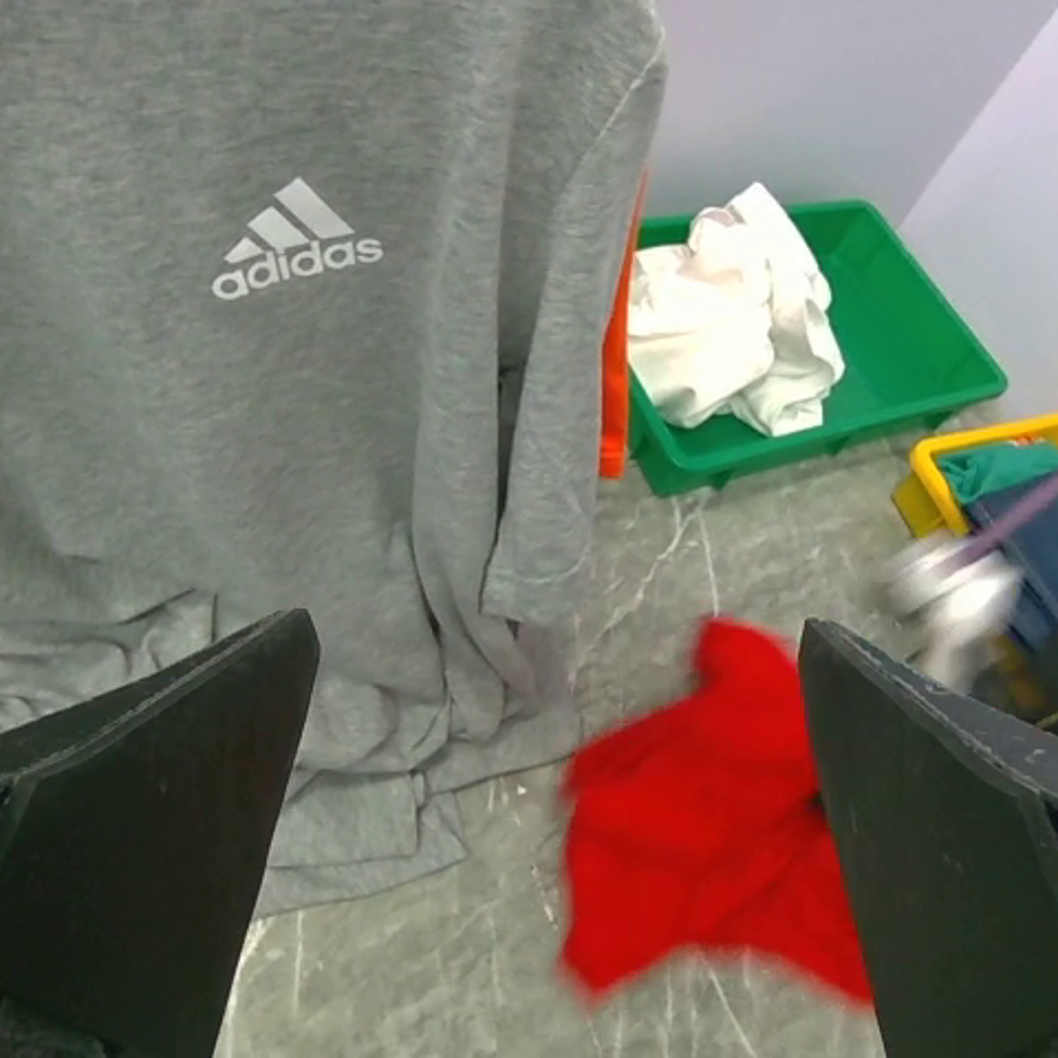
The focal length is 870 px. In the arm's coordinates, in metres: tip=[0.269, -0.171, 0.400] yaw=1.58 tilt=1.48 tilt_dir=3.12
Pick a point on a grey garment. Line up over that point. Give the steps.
Grey garment: pixel (236, 254)
Spot straight below the gripper: (359, 953)
Gap right in the image ≈ -0.088 m
Gap up in the image ≈ 0.145 m
Image right, in the arm's axes = (cos(yaw), sin(yaw)) = (cos(1.58), sin(1.58)) = (-0.009, 1.000)
Image up, in the arm's axes = (-sin(yaw), cos(yaw)) = (-1.000, -0.009)
Move = gap right × image right + gap up × image up = -0.088 × (-0.009, 1.000) + 0.145 × (-1.000, -0.009) = (-0.144, -0.089) m
New position = tip + move = (0.269, -0.171) + (-0.144, -0.089) = (0.125, -0.260) m
Length of the move = √((-0.144)² + (-0.089)²) = 0.169 m
Lined up before the move (within 0.02 m)? 0.169 ≥ 0.02, so no
